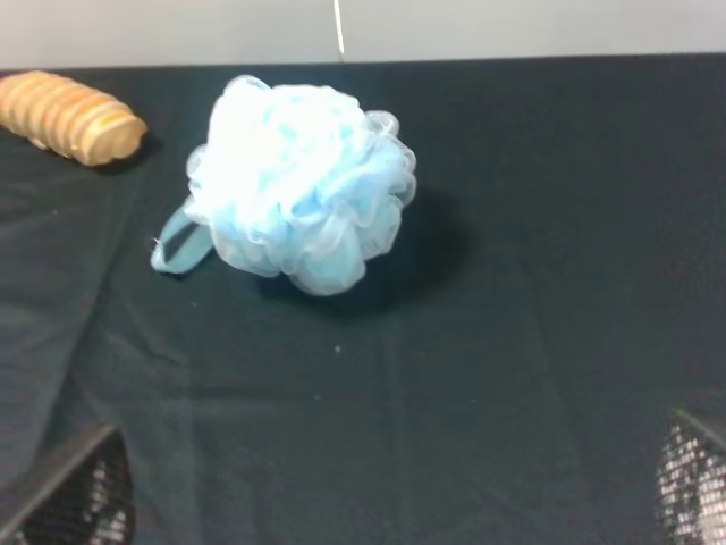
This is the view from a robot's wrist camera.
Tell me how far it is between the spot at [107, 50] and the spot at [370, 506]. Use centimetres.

about 52.1 cm

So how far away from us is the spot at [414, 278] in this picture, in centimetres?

about 49.7 cm

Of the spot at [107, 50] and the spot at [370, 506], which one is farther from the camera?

the spot at [107, 50]

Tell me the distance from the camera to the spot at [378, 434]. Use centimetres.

about 41.9 cm

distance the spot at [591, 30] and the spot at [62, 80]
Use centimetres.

about 48.4 cm

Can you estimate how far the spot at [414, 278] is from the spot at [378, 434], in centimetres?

about 12.5 cm

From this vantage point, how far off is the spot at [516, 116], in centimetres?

about 61.6 cm

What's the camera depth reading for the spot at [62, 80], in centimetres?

about 60.6 cm

